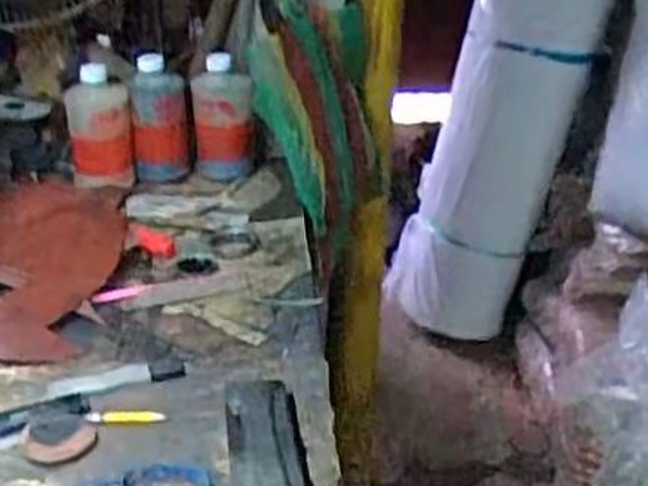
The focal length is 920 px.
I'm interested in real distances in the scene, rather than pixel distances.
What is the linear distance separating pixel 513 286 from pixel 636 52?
0.605 meters

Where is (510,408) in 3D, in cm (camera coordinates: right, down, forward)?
(40.4, 35.8, 200.5)

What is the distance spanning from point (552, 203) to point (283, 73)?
48.82 inches

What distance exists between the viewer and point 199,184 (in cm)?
114.0

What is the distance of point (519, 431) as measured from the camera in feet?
6.470

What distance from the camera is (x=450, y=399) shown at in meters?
2.160

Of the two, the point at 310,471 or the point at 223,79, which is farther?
the point at 223,79

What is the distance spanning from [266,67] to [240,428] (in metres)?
0.495

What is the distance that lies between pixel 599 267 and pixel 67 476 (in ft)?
4.693

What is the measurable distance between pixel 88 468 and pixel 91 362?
0.164 m

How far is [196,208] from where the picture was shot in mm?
1083

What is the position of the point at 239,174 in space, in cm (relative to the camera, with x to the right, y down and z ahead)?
(-10.4, -8.5, 112.3)

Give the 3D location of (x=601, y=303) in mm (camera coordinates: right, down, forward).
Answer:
(571, 124, 1920)

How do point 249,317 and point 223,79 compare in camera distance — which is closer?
point 249,317

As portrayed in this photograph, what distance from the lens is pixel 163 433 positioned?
0.708m

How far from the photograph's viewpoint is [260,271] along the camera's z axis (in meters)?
0.955

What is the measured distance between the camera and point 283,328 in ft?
2.829

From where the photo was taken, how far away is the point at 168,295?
0.917 metres

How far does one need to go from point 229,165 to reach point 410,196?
4.450 feet

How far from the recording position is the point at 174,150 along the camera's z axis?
44.31 inches

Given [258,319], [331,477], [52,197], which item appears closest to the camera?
[331,477]

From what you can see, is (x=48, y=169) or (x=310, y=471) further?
(x=48, y=169)

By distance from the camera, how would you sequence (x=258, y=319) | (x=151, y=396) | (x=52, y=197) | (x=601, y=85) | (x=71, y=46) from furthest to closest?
1. (x=601, y=85)
2. (x=71, y=46)
3. (x=52, y=197)
4. (x=258, y=319)
5. (x=151, y=396)
